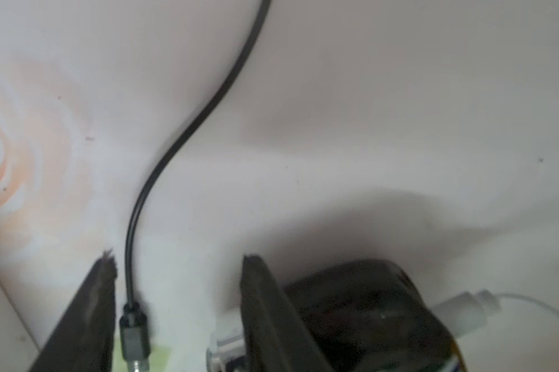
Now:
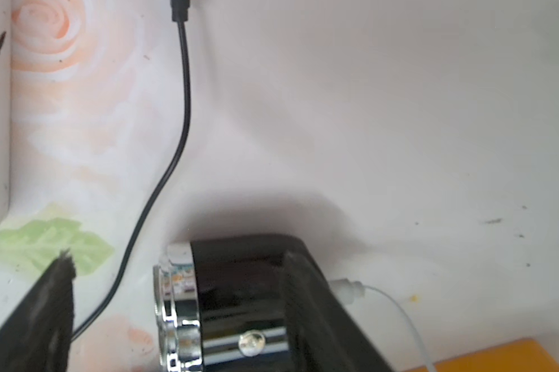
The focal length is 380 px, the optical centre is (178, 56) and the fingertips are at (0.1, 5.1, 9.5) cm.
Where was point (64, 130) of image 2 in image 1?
[49, 254]
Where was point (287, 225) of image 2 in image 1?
[355, 242]
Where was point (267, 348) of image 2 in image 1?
out of view
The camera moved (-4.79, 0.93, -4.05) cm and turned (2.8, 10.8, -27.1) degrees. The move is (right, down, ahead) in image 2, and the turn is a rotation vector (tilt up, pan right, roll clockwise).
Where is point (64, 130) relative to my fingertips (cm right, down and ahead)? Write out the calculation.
Same point in image 1: (49, 254)
Lens distortion: small
With the camera's turn undone = (49, 254) rotated by (-2.8, -10.8, 27.1) degrees = (-135, 191)
Parallax in x = -135 - 64 = -199 px
Pixels from centre = -135 - 178 = -313 px
Depth = (focal length * move right - pixels from centre * move ahead) / parallax = (380 * (-4.79) - (-313) * (-4.05)) / (-199) = (-1820.2 - 1267.65) / (-199) = -3087.85 / (-199) = 15.5 cm
Right of the camera: about -4.7 cm
Down from the camera: about 2.8 cm
Offset = (right, down, depth) - fingertips = (-4.7, 2.8, 15.5) - (0.1, 5.1, 9.5) = (-4.8, -2.3, 6.0) cm
Between the fingers? no
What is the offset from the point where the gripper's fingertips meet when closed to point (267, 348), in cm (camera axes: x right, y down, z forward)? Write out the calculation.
Same point in image 1: out of view, so can't triangulate
Depth: about 14.8 cm
Right of the camera: about 3.5 cm
Down from the camera: about 10.6 cm
Offset = (right, down, depth) - fingertips = (3.5, 10.6, 14.8) - (0.1, 5.1, 9.5) = (3.4, 5.5, 5.3) cm
Between the fingers? no
